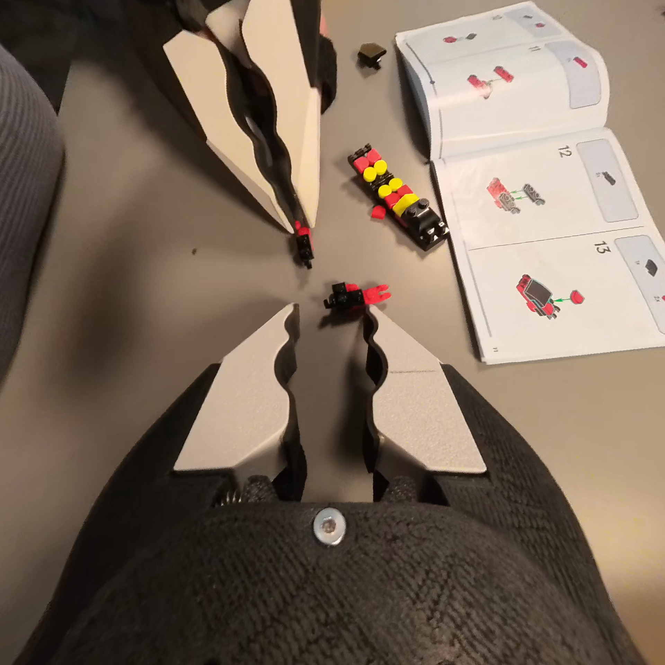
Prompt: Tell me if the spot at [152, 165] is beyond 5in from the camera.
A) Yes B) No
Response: A)

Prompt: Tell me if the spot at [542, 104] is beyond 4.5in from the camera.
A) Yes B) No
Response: A)

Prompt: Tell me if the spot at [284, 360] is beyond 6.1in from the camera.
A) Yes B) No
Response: B)

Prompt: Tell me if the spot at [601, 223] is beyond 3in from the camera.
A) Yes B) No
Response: A)

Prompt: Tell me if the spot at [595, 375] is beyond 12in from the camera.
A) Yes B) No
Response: B)

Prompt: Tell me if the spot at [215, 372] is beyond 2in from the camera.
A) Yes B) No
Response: A)

